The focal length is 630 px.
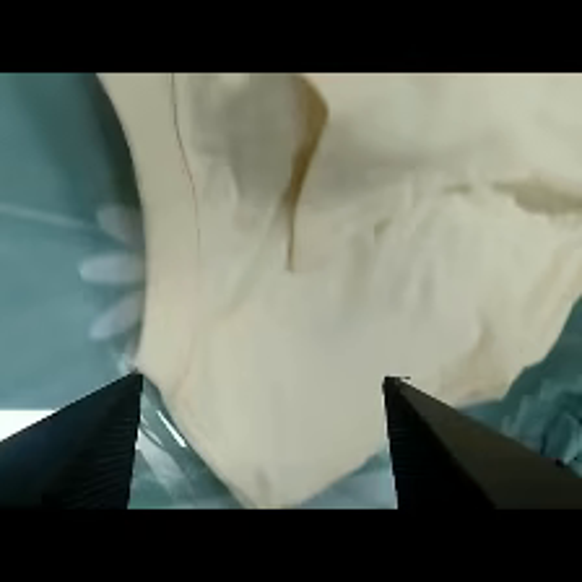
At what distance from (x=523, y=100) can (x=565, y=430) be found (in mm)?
434

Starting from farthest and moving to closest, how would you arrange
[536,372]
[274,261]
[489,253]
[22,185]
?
[536,372] → [489,253] → [274,261] → [22,185]

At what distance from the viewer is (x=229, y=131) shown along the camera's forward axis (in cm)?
24.5

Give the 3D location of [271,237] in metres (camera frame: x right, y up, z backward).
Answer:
(0.000, 0.029, -0.281)

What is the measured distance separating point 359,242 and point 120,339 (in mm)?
140

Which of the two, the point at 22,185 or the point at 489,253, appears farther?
the point at 489,253

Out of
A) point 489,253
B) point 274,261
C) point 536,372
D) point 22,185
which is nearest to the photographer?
point 22,185

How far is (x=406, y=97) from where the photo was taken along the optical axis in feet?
1.009

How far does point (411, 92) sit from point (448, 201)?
0.080 meters

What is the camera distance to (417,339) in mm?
400

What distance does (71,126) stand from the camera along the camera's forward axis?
7.95 inches

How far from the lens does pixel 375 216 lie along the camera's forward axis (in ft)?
1.068

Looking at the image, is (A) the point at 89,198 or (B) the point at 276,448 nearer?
(A) the point at 89,198

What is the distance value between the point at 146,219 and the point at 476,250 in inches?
9.91

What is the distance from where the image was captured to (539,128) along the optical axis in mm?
404

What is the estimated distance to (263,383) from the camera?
1.023ft

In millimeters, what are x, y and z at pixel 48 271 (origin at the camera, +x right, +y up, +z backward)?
(-77, 10, -214)

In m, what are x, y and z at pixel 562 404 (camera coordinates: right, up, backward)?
(0.302, -0.107, -0.646)

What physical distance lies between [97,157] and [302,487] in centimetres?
23.6

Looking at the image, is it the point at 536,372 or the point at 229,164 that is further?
the point at 536,372

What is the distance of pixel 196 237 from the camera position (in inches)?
9.94

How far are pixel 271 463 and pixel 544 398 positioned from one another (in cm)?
37.7

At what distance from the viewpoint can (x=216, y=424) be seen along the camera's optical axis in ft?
0.972
